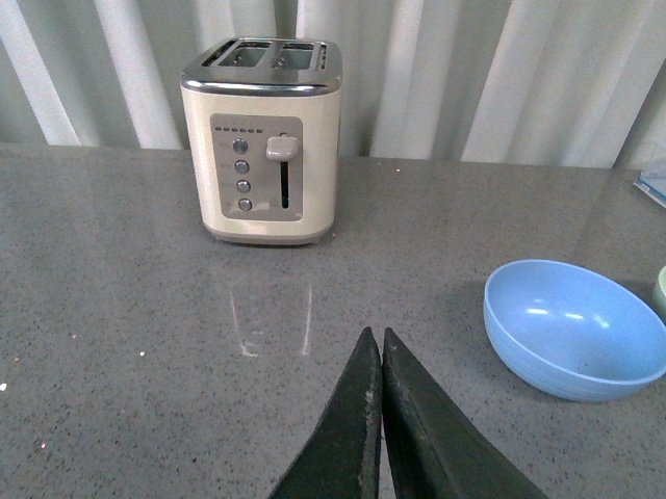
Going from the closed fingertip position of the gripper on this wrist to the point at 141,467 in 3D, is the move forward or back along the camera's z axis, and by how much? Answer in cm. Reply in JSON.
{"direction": "forward", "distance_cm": 15.9}

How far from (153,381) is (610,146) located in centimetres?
75.1

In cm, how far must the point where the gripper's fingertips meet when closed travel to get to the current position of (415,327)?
28.2

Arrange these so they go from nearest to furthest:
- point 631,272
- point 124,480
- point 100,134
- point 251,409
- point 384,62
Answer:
point 124,480
point 251,409
point 631,272
point 384,62
point 100,134

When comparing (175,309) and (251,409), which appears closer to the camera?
(251,409)

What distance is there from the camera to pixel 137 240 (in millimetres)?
473

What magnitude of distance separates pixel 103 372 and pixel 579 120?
73.6 cm

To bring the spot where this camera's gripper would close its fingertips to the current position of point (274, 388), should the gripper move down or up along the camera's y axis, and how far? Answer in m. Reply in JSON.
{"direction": "down", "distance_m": 0.079}

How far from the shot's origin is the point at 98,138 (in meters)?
0.696

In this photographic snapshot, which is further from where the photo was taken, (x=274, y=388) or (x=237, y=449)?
(x=274, y=388)

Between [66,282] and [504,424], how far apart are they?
41.4cm

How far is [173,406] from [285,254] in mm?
207

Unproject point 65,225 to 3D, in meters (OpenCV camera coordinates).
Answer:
(-0.322, -0.037, 0.496)

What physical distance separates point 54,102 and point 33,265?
34.2 centimetres

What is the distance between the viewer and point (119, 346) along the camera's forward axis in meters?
0.342

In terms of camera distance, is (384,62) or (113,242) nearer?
(113,242)

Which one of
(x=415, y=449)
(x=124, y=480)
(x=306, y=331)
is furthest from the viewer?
(x=306, y=331)

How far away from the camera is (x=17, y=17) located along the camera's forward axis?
55.6 cm

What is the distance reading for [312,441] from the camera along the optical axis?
0.065 meters

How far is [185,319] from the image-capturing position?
0.371m

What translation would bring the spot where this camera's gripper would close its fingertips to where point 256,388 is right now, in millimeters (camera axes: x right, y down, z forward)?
(-67, 79, 212)

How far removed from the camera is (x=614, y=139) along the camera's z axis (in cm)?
67.3

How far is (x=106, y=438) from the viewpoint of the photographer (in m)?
0.276

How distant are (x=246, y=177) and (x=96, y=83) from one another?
42.5 centimetres

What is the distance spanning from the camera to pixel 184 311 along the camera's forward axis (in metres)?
0.380

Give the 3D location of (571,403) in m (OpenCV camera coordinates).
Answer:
(0.181, 0.113, 0.312)

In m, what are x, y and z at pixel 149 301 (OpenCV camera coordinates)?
(-0.173, 0.044, 0.389)
